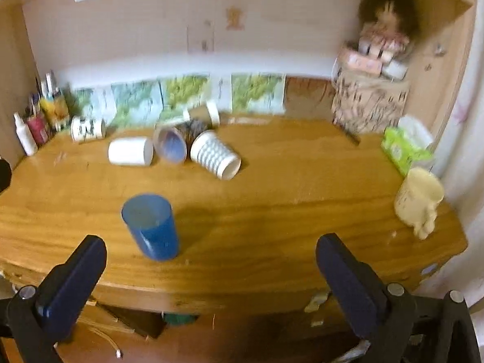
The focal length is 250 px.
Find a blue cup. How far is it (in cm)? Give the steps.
Location: (148, 218)
Opposite edges: (130, 232), (174, 223)
Apparent size = √((174 - 130)² + (232 - 223)²) = 45 px
True size ≈ 5.9 cm
Depth = focal length · true size / apparent size = 250 · 5.9 / 45 = 32.8 cm
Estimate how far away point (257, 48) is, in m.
0.616
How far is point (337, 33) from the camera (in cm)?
56.5
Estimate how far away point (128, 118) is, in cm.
70.8
